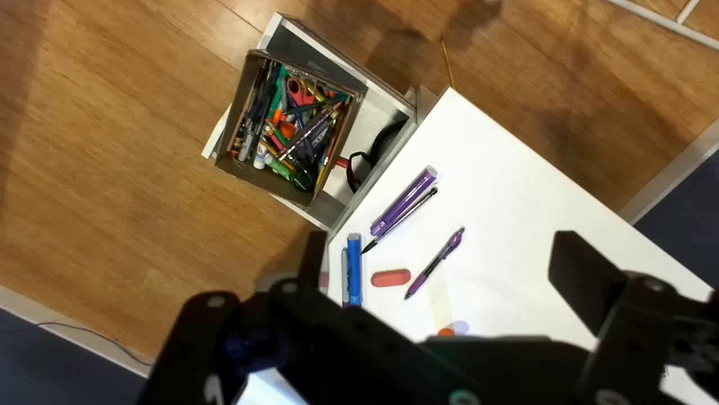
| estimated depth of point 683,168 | 116 centimeters. |
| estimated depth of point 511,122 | 122 centimeters. |
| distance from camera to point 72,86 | 134 centimeters. |
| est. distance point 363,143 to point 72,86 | 105 centimeters. |
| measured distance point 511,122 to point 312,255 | 120 centimeters. |
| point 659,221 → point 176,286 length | 164 centimeters. |
